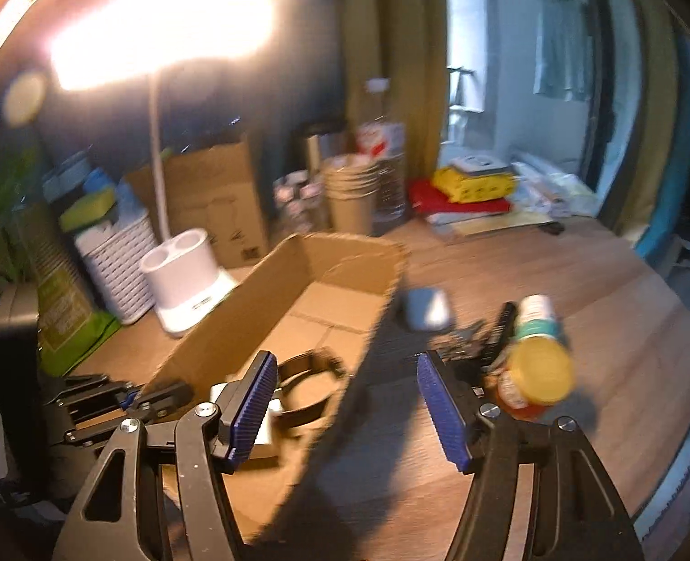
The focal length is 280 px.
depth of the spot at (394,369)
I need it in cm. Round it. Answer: About 24cm.
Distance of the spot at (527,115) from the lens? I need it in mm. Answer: Somewhere near 1694mm.
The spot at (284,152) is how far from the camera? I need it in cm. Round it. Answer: Roughly 39cm from the viewpoint.
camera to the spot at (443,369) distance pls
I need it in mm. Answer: Around 97mm.
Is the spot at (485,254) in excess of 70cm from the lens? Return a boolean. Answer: false
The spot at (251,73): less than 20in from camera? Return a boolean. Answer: true
